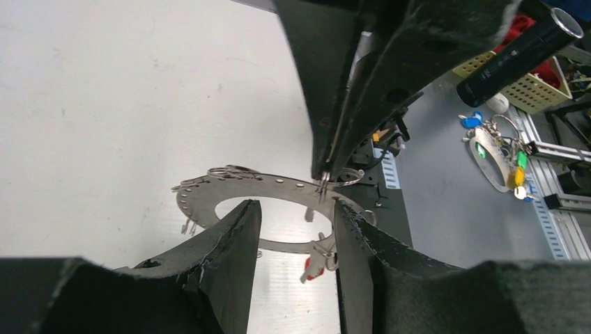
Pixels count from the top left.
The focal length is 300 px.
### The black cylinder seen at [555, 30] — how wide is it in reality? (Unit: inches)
About 2.6 inches across.

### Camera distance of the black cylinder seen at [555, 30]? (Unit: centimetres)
Depth: 51.0 centimetres.

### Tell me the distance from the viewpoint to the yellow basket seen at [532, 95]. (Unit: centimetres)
It's roughly 69.9 centimetres from the lens.

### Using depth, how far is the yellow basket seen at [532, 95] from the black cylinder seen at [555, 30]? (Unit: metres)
Around 0.228 metres, point to point.

